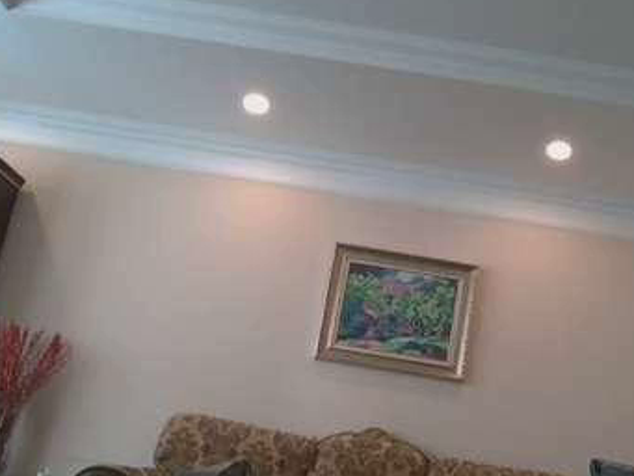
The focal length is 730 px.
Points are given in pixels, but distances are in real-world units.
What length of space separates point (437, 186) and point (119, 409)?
209.0cm

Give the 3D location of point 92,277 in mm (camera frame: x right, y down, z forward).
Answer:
(-1208, 224, 4059)

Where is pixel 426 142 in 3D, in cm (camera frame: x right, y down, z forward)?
(57.9, -49.7, 384.3)

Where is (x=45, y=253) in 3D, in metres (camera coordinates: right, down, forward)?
(-1.470, 0.095, 4.121)

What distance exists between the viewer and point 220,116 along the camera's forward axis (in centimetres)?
404.5

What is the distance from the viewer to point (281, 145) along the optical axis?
4.21 meters

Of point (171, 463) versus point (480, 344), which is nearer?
point (171, 463)

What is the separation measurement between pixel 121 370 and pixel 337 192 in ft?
4.95

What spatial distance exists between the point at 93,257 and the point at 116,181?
0.46 m

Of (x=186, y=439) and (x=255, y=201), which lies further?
(x=255, y=201)

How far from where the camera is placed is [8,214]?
415.2 cm

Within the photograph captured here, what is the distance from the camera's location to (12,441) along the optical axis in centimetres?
377.7

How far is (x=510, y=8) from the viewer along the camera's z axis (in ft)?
9.53

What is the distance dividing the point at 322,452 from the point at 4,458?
155.3cm

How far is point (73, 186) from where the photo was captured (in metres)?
4.25

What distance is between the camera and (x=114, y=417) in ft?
12.45

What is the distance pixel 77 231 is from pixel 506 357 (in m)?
2.44

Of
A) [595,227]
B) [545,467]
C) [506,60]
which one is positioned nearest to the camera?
[506,60]

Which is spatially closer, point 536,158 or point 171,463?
point 171,463

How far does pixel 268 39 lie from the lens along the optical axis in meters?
3.29

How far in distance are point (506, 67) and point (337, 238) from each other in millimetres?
1353

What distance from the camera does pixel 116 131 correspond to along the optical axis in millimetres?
4318

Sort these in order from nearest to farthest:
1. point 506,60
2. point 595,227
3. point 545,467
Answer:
1. point 506,60
2. point 545,467
3. point 595,227
